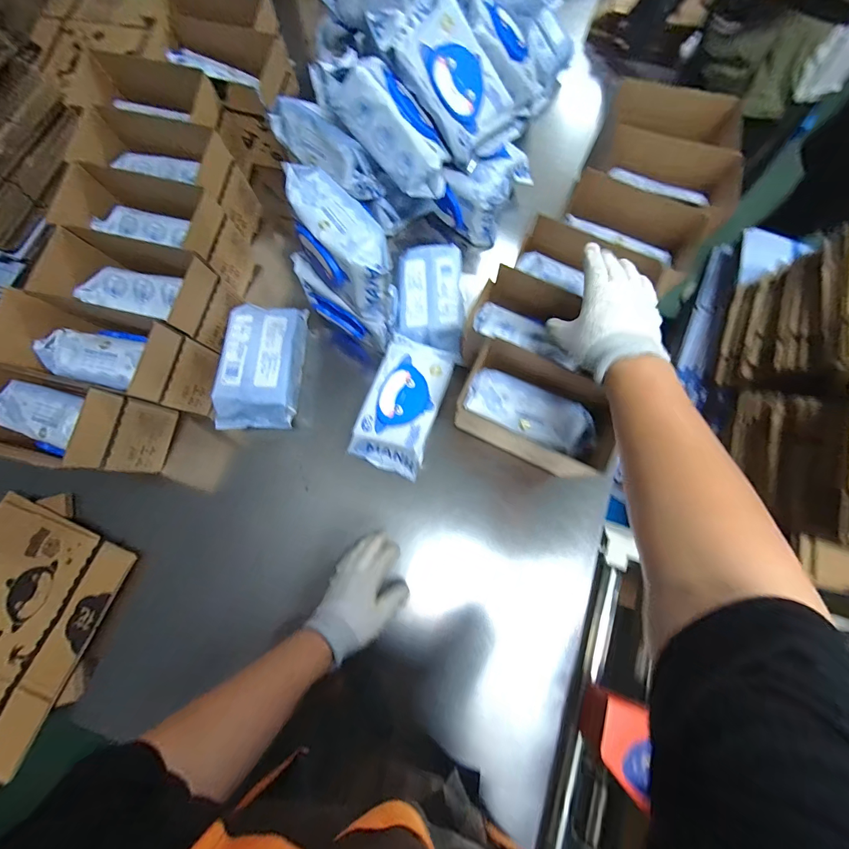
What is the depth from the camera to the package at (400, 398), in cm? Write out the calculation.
Opposite edges: (426, 345), (379, 469)
Physical size across the line of sight: about 20.0 cm
Size in pixels = sqrt((426 - 379)^2 + (469 - 345)^2) = 133 px
Focal length: about 370 px
Distance = focal length * physical size / size in pixels = 370 * 20.0 / 133 = 55.6 cm
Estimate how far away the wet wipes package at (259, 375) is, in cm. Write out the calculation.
Opposite edges: (267, 309), (247, 429)
Physical size across the line of sight: about 19.0 cm
Size in pixels = sqrt((267 - 247)^2 + (429 - 309)^2) = 122 px
Distance = focal length * physical size / size in pixels = 370 * 19.0 / 122 = 57.6 cm
